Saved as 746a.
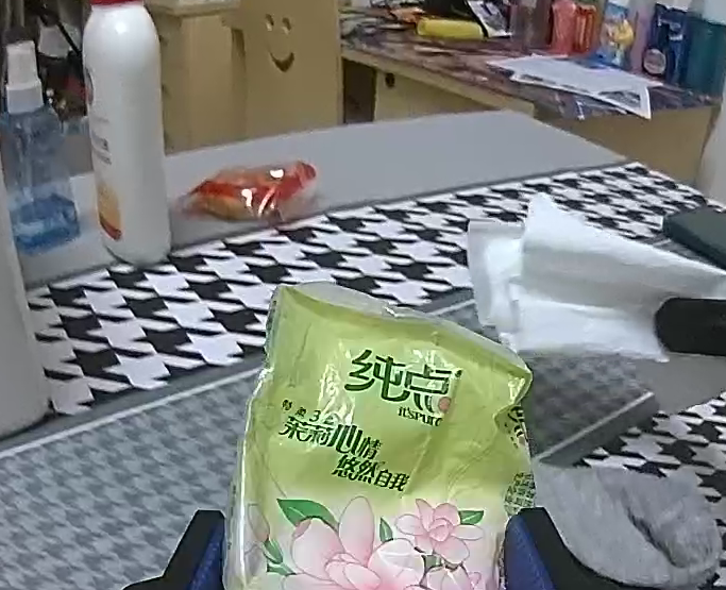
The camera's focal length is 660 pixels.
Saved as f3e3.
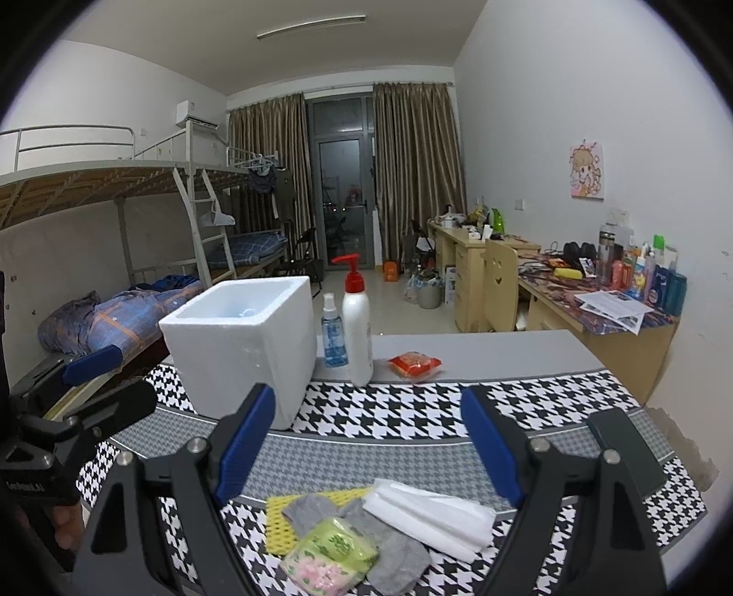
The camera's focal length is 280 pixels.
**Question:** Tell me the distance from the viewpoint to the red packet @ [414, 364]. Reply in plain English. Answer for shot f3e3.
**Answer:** Roughly 437 millimeters.

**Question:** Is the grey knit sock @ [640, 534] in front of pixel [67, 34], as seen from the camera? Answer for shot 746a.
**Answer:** Yes.

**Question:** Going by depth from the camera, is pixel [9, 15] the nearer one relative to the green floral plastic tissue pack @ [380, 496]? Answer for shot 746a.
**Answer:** No.

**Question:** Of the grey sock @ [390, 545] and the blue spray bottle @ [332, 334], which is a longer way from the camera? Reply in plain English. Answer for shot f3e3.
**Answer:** The blue spray bottle is the more distant one.

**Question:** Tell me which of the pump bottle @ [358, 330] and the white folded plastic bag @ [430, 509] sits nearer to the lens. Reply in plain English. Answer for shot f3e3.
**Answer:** I'd say the white folded plastic bag.

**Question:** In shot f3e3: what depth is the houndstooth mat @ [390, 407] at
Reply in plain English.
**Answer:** Close to 379 millimeters.

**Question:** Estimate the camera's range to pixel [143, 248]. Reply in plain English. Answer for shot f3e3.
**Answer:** Around 2072 millimeters.

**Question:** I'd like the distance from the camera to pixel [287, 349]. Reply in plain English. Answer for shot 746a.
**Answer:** Estimated at 118 millimeters.

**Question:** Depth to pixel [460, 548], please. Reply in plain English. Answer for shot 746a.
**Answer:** 111 millimeters or so.

